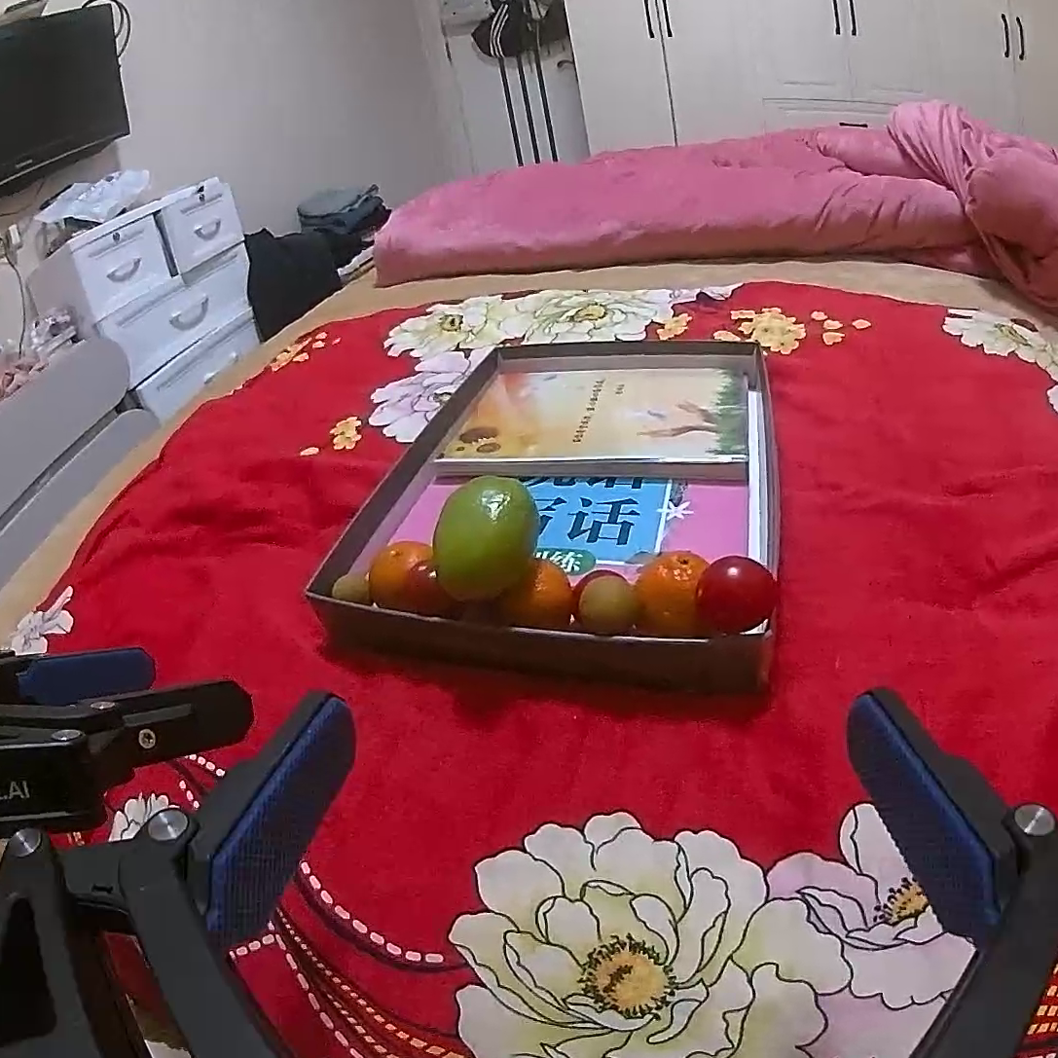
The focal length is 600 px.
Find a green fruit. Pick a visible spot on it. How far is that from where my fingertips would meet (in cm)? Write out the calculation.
Where the fingertips would meet: at (609, 686), depth ≈ 12.9 cm
Green fruit: at (490, 523), depth ≈ 23.6 cm
Forward = object depth − fingertip depth = 23.6 − 12.9 = 10.7 cm
Right of the fingertips ≈ -4.7 cm
Down from the fingertips ≈ -3.6 cm
Straight-line distance = √(forward² + right² + down²) = √(10.7² + (-4.7)² + (-3.6)²) = 12.2 cm
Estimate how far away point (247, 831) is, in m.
0.065
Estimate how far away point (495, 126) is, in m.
2.843
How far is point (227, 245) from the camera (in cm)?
126.8
